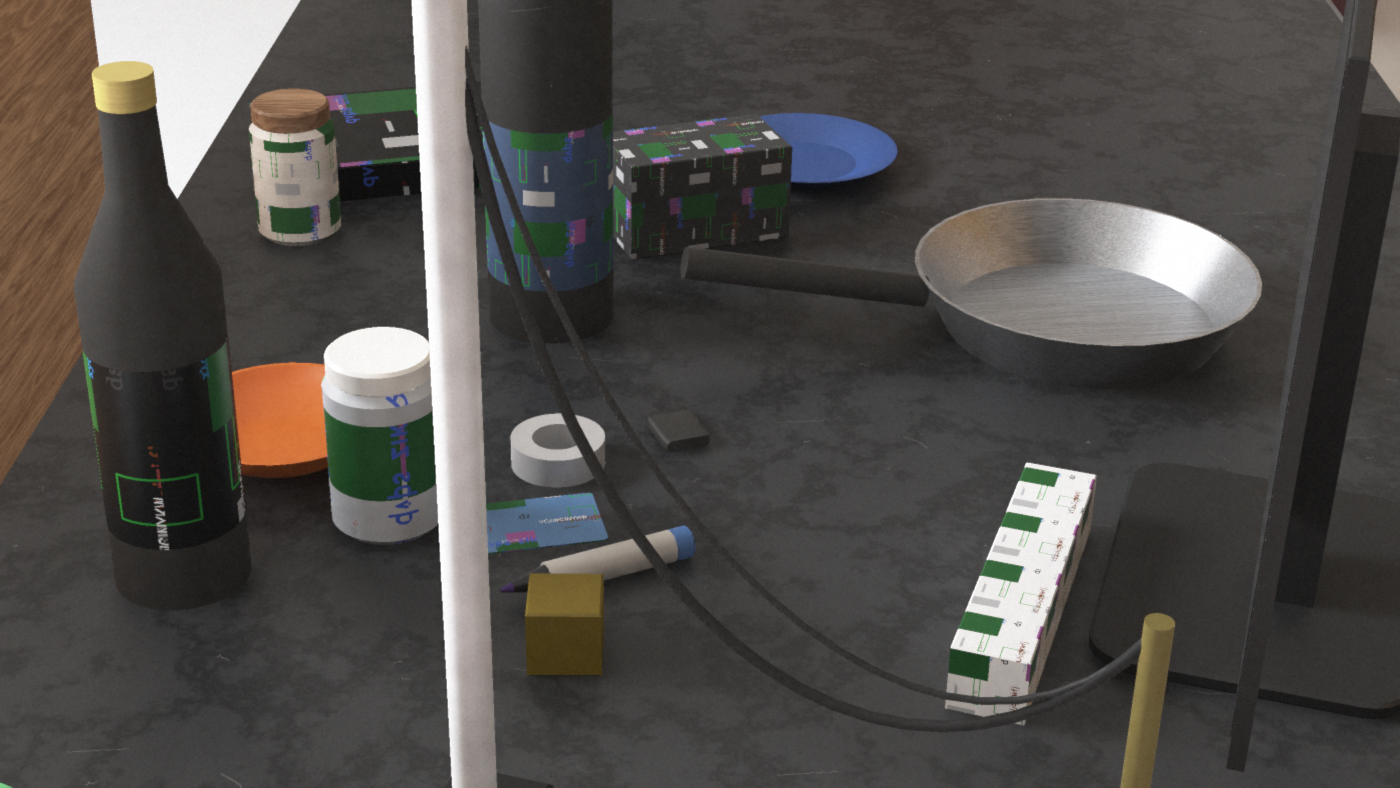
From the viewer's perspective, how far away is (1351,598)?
46.51 inches

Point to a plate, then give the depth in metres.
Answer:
(831, 148), 1.768 metres

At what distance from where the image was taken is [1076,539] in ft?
3.889

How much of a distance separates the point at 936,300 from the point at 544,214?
0.274 metres

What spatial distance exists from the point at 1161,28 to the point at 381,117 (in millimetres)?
794

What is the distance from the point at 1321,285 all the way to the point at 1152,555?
411 mm

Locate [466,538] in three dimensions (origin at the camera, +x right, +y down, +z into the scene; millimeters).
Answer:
(-101, 62, 910)

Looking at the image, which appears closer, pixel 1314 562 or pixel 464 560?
pixel 464 560

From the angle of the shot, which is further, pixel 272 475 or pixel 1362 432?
pixel 1362 432

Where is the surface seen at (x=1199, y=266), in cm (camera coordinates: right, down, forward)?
(36.2, -9.2, 153.0)

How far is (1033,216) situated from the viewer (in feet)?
5.170

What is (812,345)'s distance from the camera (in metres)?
1.462

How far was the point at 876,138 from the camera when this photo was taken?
5.776 ft

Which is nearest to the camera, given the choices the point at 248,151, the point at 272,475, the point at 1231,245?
the point at 272,475

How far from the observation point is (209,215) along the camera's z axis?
5.373 feet

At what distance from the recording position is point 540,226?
4.644 feet

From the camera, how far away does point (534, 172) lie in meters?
1.397

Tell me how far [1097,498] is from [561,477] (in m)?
0.328

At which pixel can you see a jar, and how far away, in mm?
(380, 435), 1189 mm
